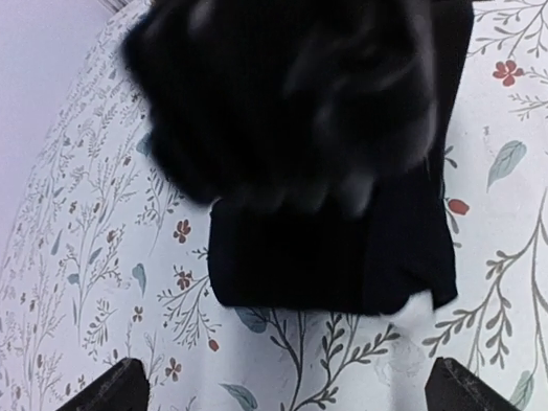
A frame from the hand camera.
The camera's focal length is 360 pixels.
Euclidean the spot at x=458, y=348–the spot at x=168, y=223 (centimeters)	20.3
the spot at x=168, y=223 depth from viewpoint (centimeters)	25.2
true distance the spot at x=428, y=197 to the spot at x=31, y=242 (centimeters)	47.3
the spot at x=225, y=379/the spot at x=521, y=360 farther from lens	spot at x=225, y=379
